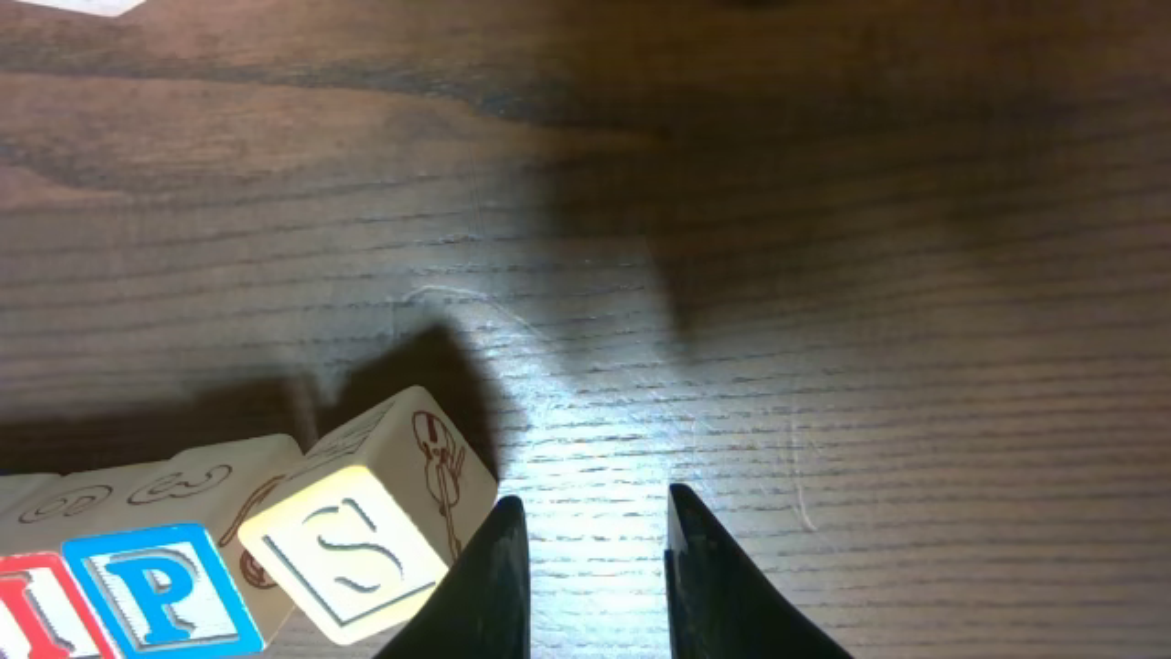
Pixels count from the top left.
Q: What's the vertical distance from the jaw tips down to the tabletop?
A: ~0.031m
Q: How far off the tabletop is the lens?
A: ~0.109m
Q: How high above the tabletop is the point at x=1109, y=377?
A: ~0.000m
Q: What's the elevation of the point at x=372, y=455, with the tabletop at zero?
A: ~0.025m
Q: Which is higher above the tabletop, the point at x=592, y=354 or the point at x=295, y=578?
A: the point at x=295, y=578
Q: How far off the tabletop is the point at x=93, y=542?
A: ~0.030m
